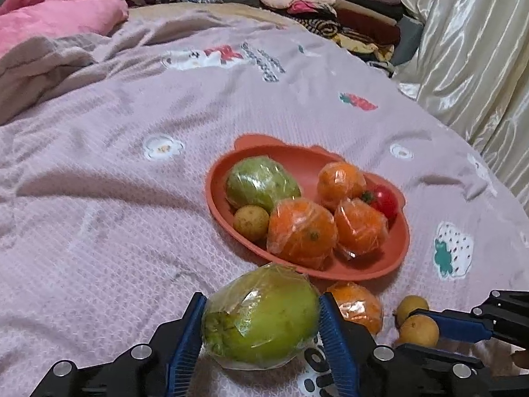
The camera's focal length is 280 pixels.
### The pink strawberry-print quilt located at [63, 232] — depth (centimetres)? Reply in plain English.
The pink strawberry-print quilt located at [63, 232] is at a depth of 15.1 cm.

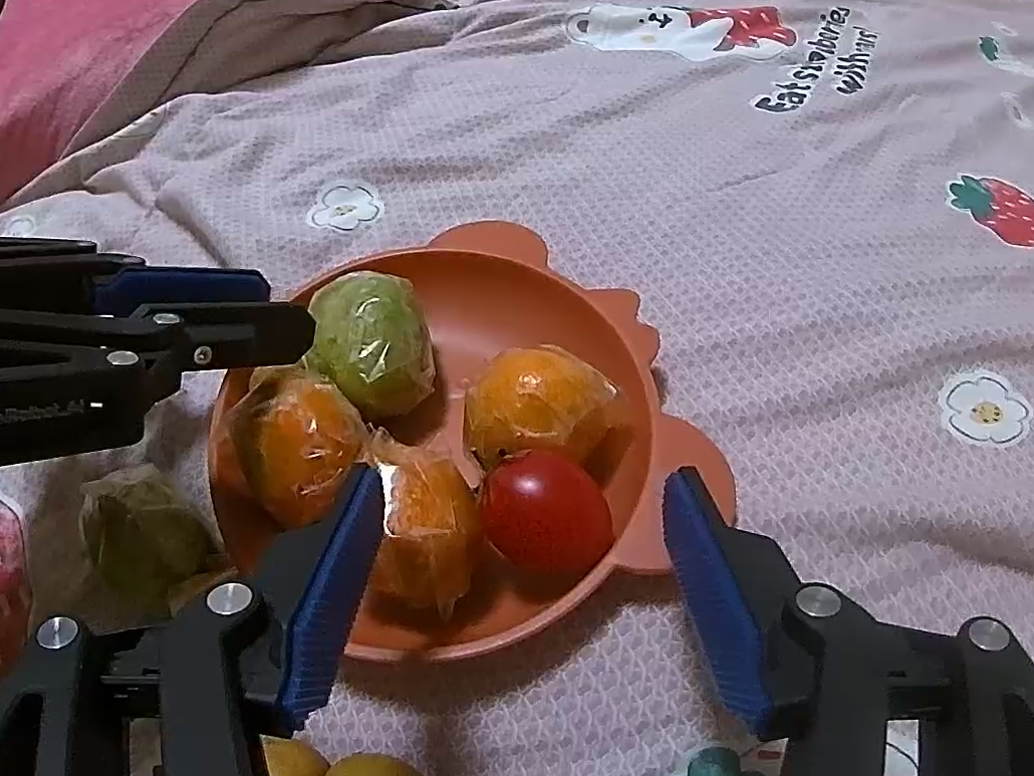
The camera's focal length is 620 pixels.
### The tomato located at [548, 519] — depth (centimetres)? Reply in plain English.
The tomato located at [548, 519] is at a depth of 13.4 cm.

